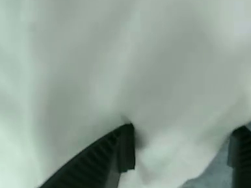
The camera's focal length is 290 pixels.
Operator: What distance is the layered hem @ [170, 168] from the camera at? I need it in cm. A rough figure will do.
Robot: 14 centimetres
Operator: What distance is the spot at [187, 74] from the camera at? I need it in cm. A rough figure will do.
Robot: 13 centimetres
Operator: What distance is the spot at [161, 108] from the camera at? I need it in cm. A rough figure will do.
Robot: 14 centimetres
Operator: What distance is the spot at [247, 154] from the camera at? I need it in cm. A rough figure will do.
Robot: 12 centimetres
